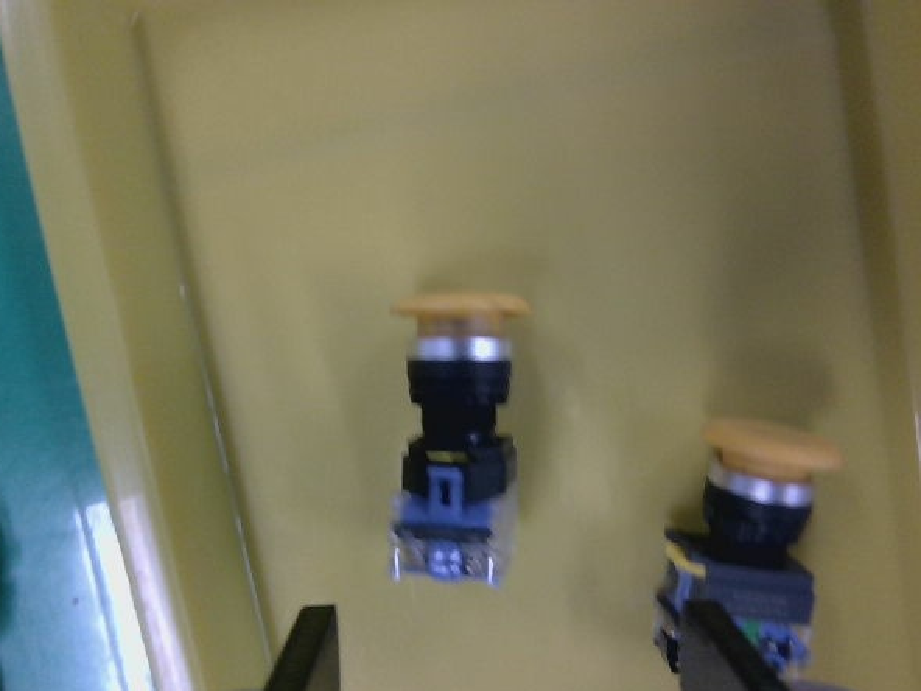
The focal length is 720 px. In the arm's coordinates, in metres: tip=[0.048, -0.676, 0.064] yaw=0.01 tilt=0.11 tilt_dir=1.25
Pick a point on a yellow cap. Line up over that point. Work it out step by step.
Yellow cap: pixel (752, 447)
Where the gripper would land: (495, 595)
Error right in the picture ≈ 0.071 m
Error up in the picture ≈ 0.036 m
Picture right, in the arm's axes = (cos(yaw), sin(yaw)) = (cos(0.01), sin(0.01)) = (1.000, 0.010)
Picture up, in the arm's axes = (-sin(yaw), cos(yaw)) = (-0.010, 1.000)
Move = error right × picture right + error up × picture up = 0.071 × (1.000, 0.010) + 0.036 × (-0.010, 1.000) = (0.071, 0.037) m
New position = tip + move = (0.048, -0.676) + (0.071, 0.037) = (0.119, -0.639) m
Length of the move = √(0.071² + 0.037²) = 0.080 m
Lined up before the move (within 0.02 m)? 0.080 ≥ 0.02, so no
